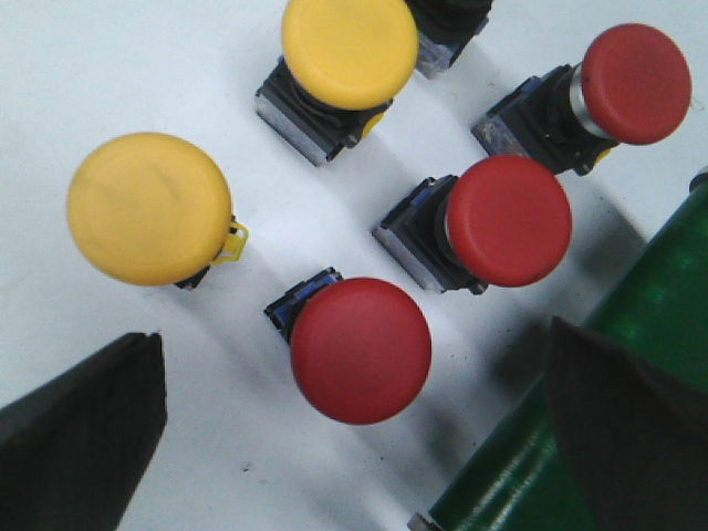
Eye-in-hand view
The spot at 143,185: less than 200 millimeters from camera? yes
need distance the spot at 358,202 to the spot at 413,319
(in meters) 0.087 meters
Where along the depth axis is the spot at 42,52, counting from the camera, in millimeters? 199 millimeters
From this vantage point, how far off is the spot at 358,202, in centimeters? 22.4 centimeters
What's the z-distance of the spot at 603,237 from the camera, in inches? 9.8 inches
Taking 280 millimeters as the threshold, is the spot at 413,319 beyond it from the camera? no
